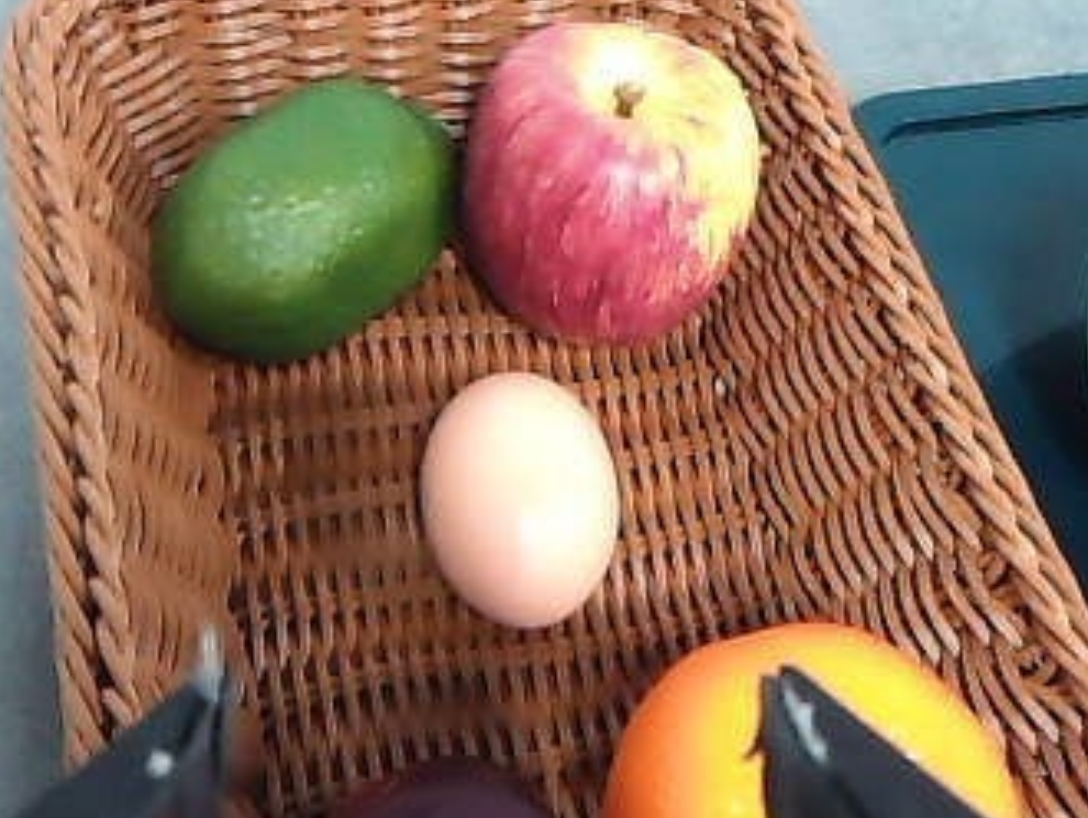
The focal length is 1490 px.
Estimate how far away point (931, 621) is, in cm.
32.3
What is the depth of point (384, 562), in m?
0.34
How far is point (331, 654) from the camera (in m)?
0.33
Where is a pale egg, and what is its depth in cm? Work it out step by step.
Location: (522, 499)
Opposite edges: (519, 374), (519, 625)
Size in pixels = 625 − 374 = 251 px
Actual size ≈ 5.6 cm
Distance = focal length × actual size ÷ size in pixels = 1490 × 5.6 ÷ 251 = 33.2 cm
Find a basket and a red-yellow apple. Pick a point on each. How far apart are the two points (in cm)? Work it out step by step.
Basket: at (816, 466), depth ≈ 35.5 cm
Red-yellow apple: at (611, 179), depth ≈ 33.1 cm
Gap in the image plane ≈ 8.2 cm
Depth gap = 35.5 − 33.1 = 2.4 cm
Straight-line distance = √(gap in the image plane² + depth gap²) = √(8.2² + 2.4²) = 8.5 cm
